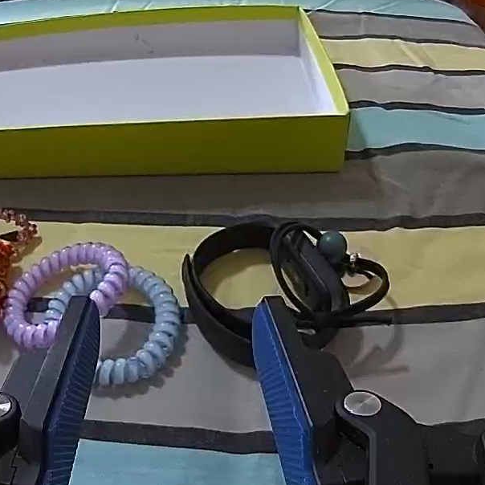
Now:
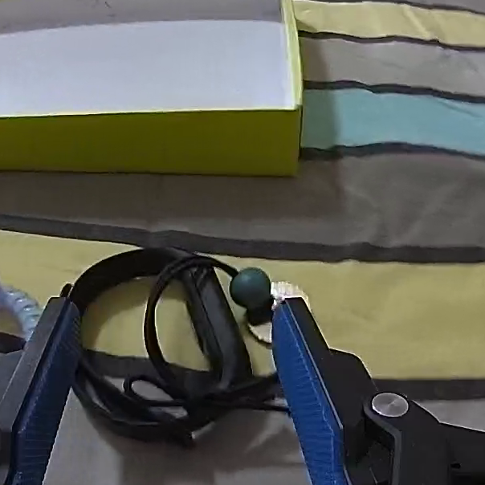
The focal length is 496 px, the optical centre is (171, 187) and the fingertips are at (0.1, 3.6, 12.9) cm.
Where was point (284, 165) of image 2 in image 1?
[333, 163]
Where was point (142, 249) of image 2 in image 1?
[244, 223]
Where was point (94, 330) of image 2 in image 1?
[211, 291]
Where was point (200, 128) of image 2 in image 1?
[269, 132]
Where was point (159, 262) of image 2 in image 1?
[257, 234]
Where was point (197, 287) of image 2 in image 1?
[297, 246]
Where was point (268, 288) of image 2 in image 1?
[345, 246]
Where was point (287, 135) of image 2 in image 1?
[337, 137]
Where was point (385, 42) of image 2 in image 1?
[386, 70]
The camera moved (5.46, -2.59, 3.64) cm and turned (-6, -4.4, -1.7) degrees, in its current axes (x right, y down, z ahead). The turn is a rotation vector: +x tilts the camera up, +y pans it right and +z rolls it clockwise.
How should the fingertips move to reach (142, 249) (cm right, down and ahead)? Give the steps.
Match in image 1: (244, 223)
Lens distortion: small
With the camera's turn undone = (244, 223) rotated by (6, 4.4, 1.7) degrees = (283, 174)
Shift in x = 283 − 142 = 141 px
Pixels from centre = 283 − 171 = 112 px
Depth = (focal length × move right − pixels from centre × move ahead) / shift = (496 × 5.46 − 112 × 3.64) / 141 = (2708.16 − 407.68) / 141 = 2300.48 / 141 = 16.3 cm
Right of the camera = (x − centre x) × depth / focal length = (142 − 171) × 16.3 / 496 = -1.0 cm
Down from the camera = (y − centre y) × depth / focal length = (249 − 187) × 16.3 / 496 = 2.0 cm
Offset = (right, down, depth) − fingertips = (-1.0, 2.0, 16.3) − (0.1, 3.6, 12.9) = (-1.1, -1.6, 3.4) cm
Would closing now pinch that exact spot? no
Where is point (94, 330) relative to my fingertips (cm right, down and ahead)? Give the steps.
Match in image 1: (211, 291)
Lens distortion: small
With the camera's turn undone = (211, 291) rotated by (6, 4.4, 1.7) degrees = (246, 240)
Shift in x = 246 − 94 = 152 px
Pixels from centre = 246 − 171 = 75 px
Depth = (focal length × move right − pixels from centre × move ahead) / shift = (496 × 5.46 − 75 × 3.64) / 152 = (2708.16 − 273) / 152 = 2435.16 / 152 = 16.0 cm
Right of the camera ≈ -2.6 cm
Down from the camera ≈ 4.8 cm
Offset = (right, down, depth) − fingertips = (-2.6, 4.8, 16.0) − (0.1, 3.6, 12.9) = (-2.7, 1.2, 3.1) cm
Would closing now pinch that exact spot? no
